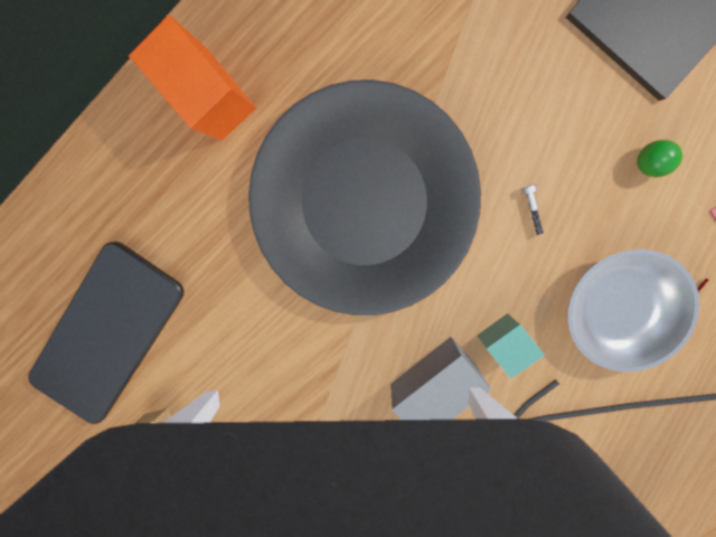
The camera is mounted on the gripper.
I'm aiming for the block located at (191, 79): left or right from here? left
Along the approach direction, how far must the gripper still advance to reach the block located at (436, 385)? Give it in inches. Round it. 5 in
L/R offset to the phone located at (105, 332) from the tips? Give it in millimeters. 204 mm left
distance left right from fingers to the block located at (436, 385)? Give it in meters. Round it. 0.06 m right
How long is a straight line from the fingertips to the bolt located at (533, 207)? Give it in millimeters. 213 mm
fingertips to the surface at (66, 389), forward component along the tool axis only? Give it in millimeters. 164 mm
